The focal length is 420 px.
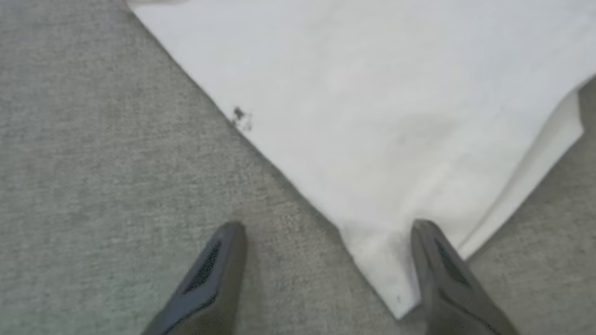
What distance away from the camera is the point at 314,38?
13.0cm

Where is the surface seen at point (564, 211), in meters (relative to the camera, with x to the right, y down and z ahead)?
(0.067, 0.011, 0.101)

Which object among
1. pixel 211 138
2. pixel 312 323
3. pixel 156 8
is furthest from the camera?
pixel 156 8

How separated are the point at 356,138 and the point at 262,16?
0.173 feet

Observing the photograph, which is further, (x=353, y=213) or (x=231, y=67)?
(x=231, y=67)

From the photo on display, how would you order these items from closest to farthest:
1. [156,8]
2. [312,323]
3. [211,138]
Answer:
[312,323], [211,138], [156,8]

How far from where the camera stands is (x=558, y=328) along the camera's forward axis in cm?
8.8

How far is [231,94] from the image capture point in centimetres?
12.3

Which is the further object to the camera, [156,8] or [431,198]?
[156,8]

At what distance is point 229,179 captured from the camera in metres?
0.112

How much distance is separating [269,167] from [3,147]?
0.229ft

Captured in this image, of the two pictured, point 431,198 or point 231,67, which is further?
point 231,67

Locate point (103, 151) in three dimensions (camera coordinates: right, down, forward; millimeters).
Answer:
(-51, -4, 115)

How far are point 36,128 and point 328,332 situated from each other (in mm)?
94

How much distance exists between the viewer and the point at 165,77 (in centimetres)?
13.0

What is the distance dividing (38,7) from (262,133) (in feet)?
0.283

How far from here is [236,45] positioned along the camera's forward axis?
0.433 ft

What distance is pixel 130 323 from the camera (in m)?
0.093

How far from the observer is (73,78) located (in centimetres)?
12.6

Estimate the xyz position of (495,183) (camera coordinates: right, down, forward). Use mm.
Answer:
(49, 4, 101)

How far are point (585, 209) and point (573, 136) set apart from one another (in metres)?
0.020

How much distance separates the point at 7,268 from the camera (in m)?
0.100

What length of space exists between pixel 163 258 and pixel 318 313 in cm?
3.9
